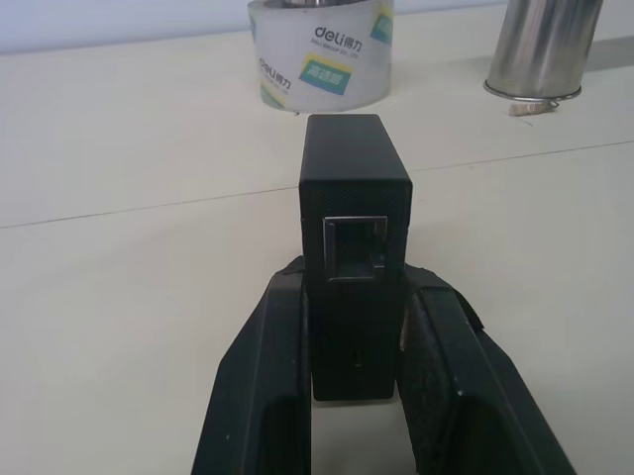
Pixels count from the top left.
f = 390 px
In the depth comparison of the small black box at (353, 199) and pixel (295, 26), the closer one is the small black box at (353, 199).
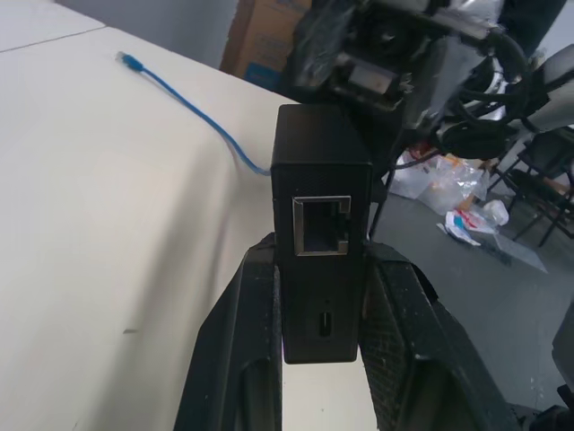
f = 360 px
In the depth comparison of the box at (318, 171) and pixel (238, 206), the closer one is the box at (318, 171).
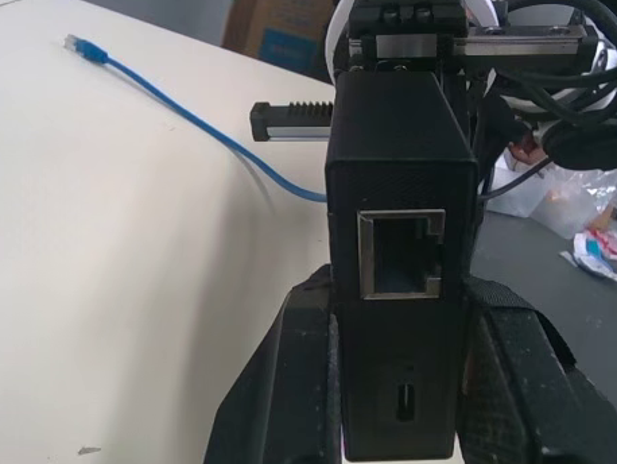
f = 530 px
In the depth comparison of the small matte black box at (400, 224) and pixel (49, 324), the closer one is the small matte black box at (400, 224).
